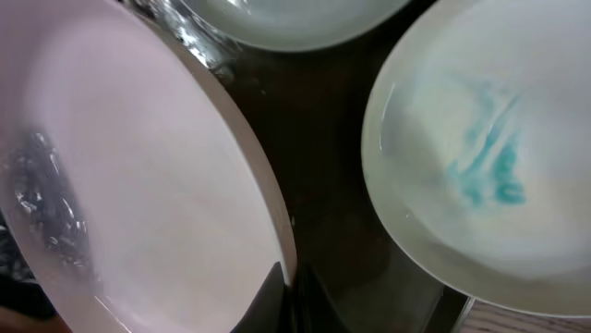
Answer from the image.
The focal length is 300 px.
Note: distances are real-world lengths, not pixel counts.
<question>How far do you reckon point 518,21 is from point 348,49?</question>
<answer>0.095 m</answer>
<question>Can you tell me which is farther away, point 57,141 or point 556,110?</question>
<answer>Point 556,110</answer>
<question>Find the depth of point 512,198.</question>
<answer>0.188 m</answer>
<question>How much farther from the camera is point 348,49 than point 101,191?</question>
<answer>0.071 m</answer>
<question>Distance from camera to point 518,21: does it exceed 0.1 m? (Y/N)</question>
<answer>Y</answer>
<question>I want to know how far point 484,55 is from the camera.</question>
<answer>0.177 m</answer>
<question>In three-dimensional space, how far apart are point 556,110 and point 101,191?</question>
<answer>0.245 m</answer>
